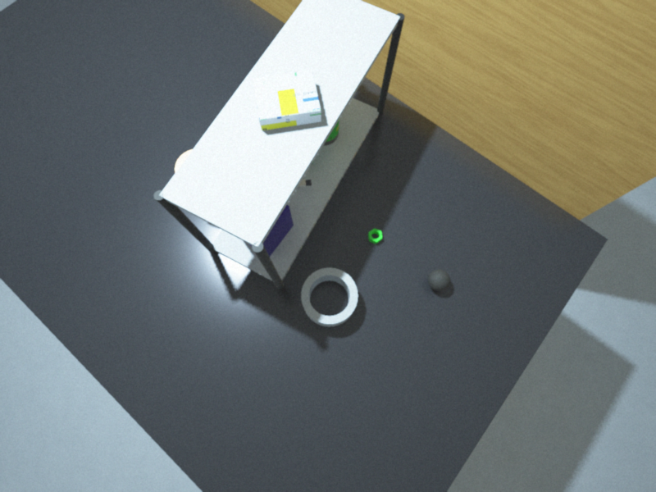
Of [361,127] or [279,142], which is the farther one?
[361,127]

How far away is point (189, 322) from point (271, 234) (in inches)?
9.43

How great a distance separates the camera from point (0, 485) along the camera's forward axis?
1.36 metres

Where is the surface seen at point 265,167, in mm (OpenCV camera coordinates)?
(-90, -113, 533)

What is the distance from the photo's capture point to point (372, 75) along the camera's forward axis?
1.17 meters

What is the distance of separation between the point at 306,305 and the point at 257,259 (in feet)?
0.48

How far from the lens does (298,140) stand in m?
0.55

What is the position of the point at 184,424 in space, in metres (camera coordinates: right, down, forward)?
(-0.256, 0.317, 0.658)

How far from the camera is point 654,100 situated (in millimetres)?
697

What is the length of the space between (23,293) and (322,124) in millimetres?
674

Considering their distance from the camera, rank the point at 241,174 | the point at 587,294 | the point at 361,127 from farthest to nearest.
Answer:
the point at 587,294
the point at 361,127
the point at 241,174

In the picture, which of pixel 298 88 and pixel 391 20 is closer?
pixel 298 88

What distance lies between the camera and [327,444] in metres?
0.65

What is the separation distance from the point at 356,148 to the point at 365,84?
0.18m

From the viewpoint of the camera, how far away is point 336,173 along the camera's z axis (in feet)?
2.62

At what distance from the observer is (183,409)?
665 mm

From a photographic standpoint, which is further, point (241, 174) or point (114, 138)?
point (114, 138)

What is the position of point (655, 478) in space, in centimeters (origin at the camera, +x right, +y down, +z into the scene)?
(121.5, 86.2, 137.4)

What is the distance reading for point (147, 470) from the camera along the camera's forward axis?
137.4 cm

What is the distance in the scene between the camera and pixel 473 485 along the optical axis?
136.5cm

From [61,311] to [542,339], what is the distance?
927mm

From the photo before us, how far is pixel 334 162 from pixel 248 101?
27.9 centimetres

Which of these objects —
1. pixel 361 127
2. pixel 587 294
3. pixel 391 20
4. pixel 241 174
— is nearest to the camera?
pixel 241 174
